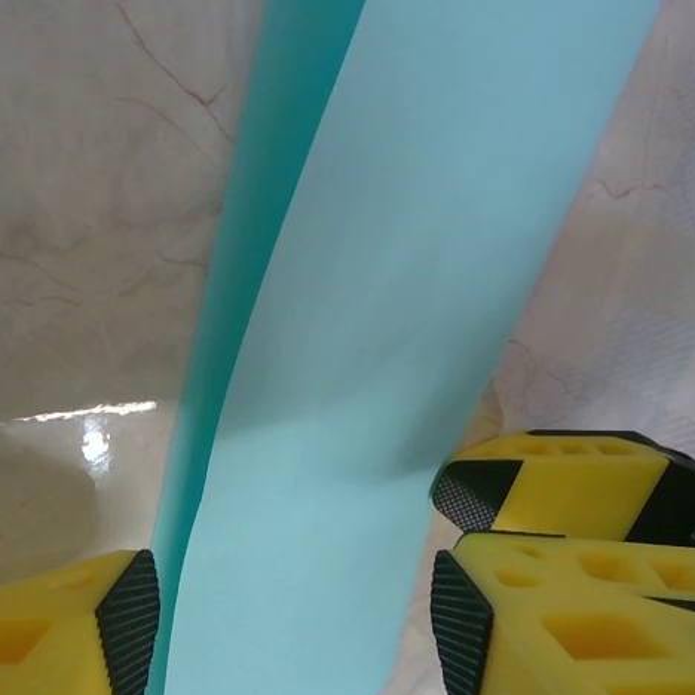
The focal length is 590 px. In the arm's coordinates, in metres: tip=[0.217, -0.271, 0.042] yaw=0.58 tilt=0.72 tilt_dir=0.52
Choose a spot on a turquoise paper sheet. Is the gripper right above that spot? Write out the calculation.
Turquoise paper sheet: at (467, 112)
Going straight down, the gripper lands at: (204, 499)
Offset right in the image ≈ 0.066 m
Offset up in the image ≈ 0.062 m
Image right, in the arm's axes = (cos(yaw), sin(yaw)) = (cos(0.58), sin(0.58)) = (0.836, 0.548)
Image up, in the arm's axes = (-sin(yaw), cos(yaw)) = (-0.548, 0.836)
Move = offset right · image right + offset up · image up = 0.066 · (0.836, 0.548) + 0.062 · (-0.548, 0.836) = (0.021, 0.088) m
New position = tip + move = (0.217, -0.271) + (0.021, 0.088) = (0.238, -0.183) m
Distance to move = √(0.021² + 0.088²) = 0.090 m
Lined up (within 0.02 m)? 0.090 ≥ 0.02, so no
